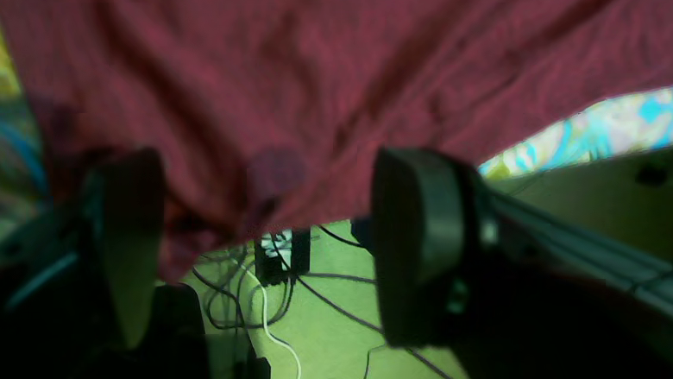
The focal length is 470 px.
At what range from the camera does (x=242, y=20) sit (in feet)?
0.533

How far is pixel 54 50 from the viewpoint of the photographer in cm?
13.9

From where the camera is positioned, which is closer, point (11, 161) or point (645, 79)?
point (11, 161)

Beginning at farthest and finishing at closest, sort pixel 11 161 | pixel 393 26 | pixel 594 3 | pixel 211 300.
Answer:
pixel 211 300 > pixel 594 3 > pixel 393 26 > pixel 11 161

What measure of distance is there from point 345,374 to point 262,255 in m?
0.450

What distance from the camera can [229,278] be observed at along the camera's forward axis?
101.0 cm

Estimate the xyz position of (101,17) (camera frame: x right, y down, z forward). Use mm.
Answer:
(-75, -54, 143)

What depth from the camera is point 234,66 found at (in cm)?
16.4

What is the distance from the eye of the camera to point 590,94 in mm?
247

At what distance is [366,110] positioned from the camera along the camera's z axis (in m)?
0.192

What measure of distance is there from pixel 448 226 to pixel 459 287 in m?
0.012

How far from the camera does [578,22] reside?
228 mm

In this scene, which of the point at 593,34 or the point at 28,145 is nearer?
the point at 28,145

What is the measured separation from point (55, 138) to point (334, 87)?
0.329 ft

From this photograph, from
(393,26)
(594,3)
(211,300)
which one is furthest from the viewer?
(211,300)

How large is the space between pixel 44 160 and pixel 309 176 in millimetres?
96

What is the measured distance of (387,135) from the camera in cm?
20.2

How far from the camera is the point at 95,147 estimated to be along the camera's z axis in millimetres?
150

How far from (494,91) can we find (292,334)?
1014 millimetres

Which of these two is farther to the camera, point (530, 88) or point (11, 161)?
point (530, 88)

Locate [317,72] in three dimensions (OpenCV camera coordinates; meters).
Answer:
(-0.008, -0.043, 0.177)

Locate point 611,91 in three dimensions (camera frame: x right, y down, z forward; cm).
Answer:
(13.6, -4.8, 25.4)
